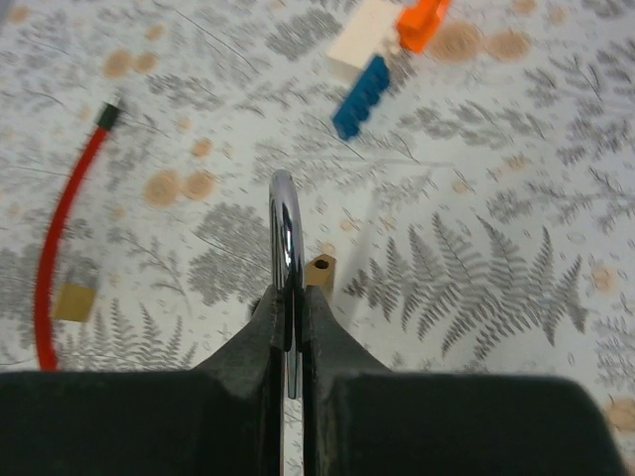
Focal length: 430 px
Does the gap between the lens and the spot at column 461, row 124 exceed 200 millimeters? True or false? True.
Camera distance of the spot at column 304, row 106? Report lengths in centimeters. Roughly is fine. 38
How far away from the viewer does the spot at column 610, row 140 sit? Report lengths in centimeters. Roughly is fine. 30
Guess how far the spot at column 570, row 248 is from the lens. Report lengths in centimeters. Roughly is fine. 29
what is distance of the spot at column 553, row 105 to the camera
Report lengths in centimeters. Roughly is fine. 32
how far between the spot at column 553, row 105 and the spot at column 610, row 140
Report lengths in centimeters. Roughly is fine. 5
